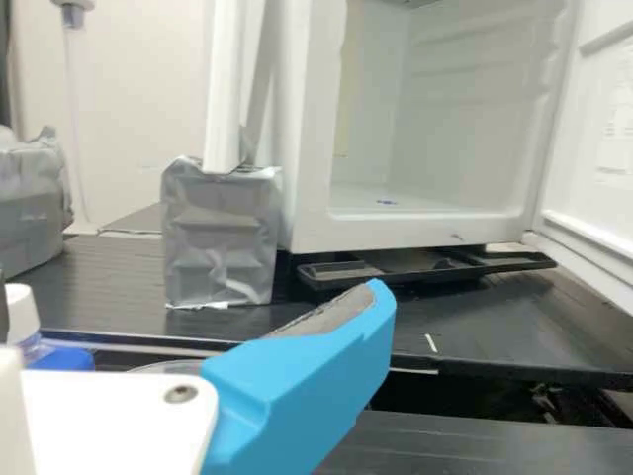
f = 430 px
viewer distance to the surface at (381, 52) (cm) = 67.9
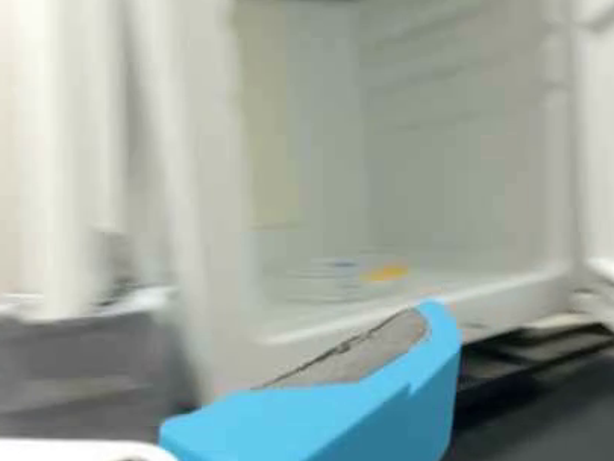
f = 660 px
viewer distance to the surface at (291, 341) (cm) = 39.0
